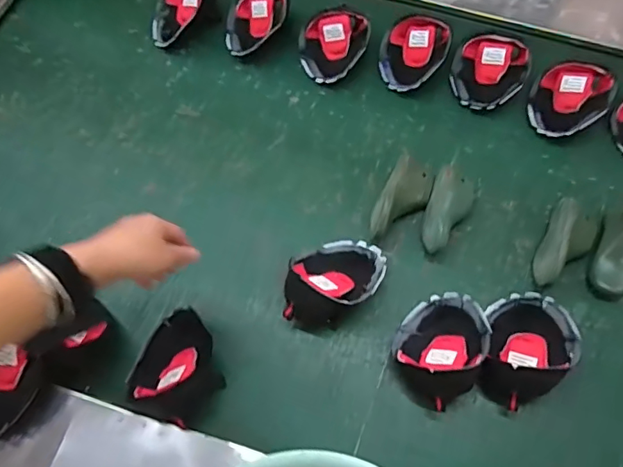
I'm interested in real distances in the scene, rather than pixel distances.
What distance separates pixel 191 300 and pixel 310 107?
1.181ft

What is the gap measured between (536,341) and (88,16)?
902 mm

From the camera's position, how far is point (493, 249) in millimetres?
690

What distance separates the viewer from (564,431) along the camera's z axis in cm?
58.5

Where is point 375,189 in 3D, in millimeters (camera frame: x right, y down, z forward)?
(98, -64, 736)

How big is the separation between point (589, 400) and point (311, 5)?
2.485ft

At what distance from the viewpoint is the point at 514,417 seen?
0.601 m

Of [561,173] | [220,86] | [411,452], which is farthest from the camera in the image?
[220,86]

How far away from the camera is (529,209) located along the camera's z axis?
0.715 meters

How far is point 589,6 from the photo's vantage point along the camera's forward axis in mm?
841

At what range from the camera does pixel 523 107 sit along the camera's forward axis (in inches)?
30.43

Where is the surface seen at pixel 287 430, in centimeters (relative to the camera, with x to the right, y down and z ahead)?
(-2.8, 24.8, 60.9)

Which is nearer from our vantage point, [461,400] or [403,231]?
[461,400]

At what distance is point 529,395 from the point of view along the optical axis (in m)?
0.577

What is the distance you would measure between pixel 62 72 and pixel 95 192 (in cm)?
25.6

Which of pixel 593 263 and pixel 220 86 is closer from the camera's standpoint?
pixel 593 263

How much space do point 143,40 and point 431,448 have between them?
79.5cm

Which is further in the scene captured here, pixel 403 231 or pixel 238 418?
pixel 403 231

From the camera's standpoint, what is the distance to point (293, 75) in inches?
32.82

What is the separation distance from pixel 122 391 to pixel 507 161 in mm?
635

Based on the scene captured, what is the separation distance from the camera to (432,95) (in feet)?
2.624

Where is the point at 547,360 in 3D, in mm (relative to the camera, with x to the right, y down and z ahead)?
(294, 159, 587)

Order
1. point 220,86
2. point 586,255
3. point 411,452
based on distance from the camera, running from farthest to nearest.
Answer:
point 220,86 > point 586,255 > point 411,452
